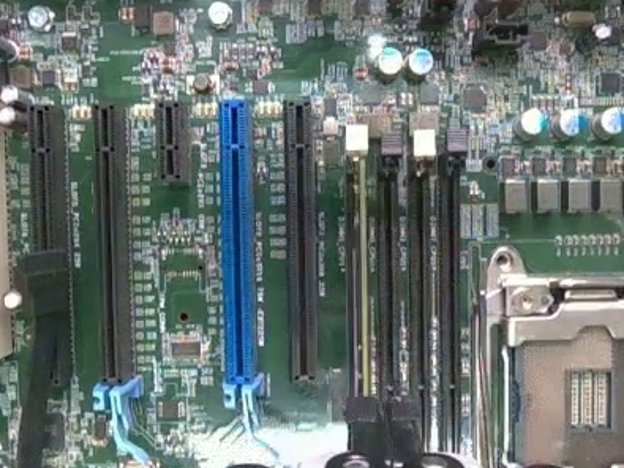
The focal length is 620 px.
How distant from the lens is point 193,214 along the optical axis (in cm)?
20.8

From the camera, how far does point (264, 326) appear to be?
0.209 meters

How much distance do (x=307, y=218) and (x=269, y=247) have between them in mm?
17

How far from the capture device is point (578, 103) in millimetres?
202

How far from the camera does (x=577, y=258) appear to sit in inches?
8.03

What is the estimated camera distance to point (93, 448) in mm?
213

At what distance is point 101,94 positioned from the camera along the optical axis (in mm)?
208

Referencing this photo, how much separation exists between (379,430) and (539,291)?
0.095m

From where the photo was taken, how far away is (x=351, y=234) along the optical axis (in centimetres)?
20.5

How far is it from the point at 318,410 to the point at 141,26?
0.459ft

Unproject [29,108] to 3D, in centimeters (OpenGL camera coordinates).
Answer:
(-8.8, 3.9, -19.8)

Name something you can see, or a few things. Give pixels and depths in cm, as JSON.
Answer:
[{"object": "ram", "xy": [365, 267], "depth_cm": 20.5}]

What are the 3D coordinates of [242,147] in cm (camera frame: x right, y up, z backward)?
(-2.2, 2.7, -19.8)

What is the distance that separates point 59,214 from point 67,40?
0.057 m

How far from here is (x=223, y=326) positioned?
0.202m
